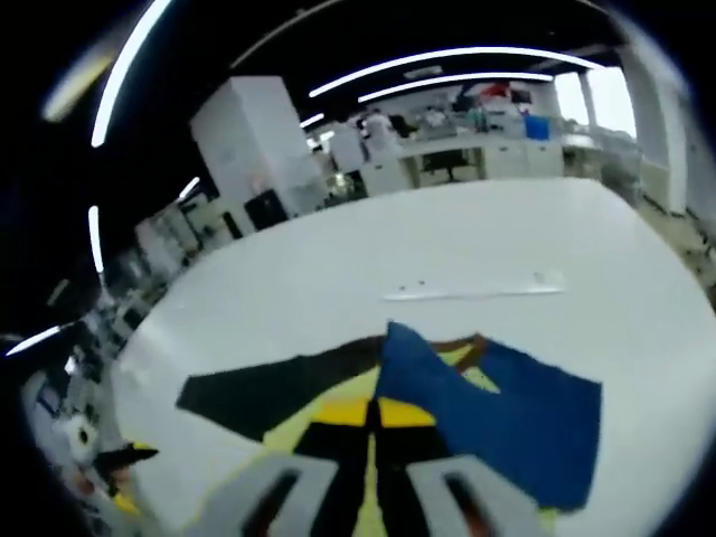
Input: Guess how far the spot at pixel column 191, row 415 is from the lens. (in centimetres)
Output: Roughly 30 cm from the viewpoint.
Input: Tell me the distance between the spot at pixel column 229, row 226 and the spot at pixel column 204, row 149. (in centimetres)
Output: Close to 124 cm.
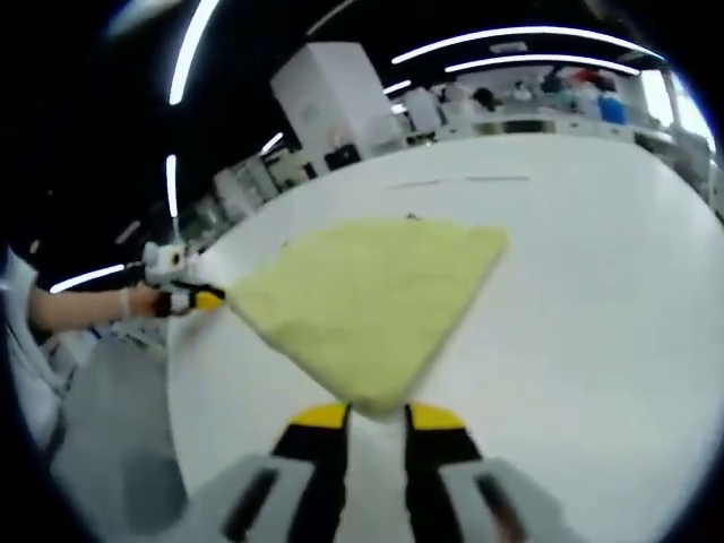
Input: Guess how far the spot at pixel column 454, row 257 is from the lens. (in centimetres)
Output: Roughly 20 cm from the viewpoint.
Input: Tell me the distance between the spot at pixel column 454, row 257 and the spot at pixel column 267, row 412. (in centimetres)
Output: Close to 20 cm.
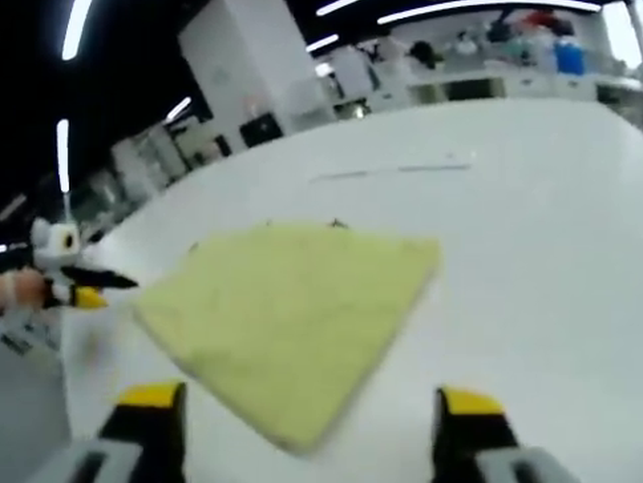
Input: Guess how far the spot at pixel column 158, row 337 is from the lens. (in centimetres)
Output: Roughly 26 cm from the viewpoint.
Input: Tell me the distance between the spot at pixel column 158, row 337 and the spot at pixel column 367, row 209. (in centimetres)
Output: Close to 29 cm.
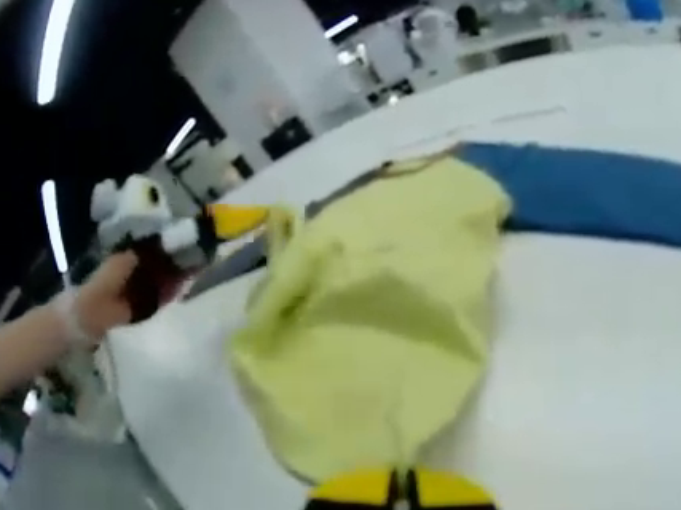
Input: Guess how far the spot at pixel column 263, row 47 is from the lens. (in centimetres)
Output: Roughly 247 cm from the viewpoint.
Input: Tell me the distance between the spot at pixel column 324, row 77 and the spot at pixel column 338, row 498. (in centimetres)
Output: Close to 339 cm.
